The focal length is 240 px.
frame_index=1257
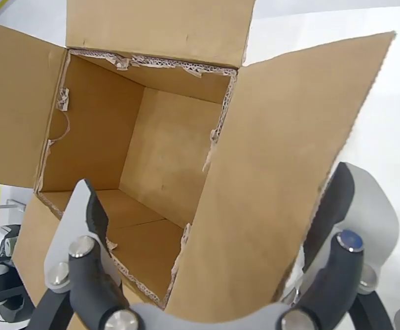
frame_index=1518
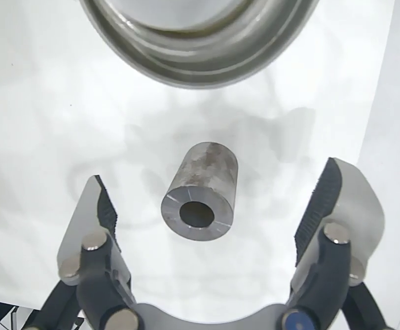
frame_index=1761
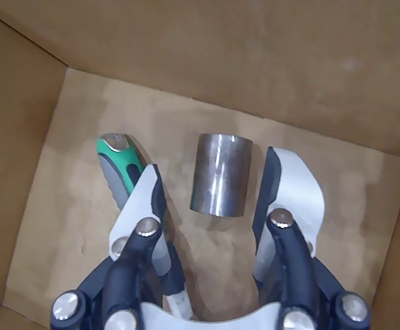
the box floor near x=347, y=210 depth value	18cm.
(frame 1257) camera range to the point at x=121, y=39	28cm.
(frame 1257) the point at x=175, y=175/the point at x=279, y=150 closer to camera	The point at x=279, y=150.
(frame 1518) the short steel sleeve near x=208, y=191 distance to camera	12cm.
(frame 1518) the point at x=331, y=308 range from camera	6cm.
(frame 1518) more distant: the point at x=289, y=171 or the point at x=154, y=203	The point at x=154, y=203.
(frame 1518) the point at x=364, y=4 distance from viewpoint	10cm.
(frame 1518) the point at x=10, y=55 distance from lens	15cm.
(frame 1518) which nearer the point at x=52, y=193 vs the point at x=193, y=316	The point at x=52, y=193.
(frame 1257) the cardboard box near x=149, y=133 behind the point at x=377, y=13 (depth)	22cm.
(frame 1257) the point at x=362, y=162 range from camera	27cm.
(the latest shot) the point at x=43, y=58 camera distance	20cm.
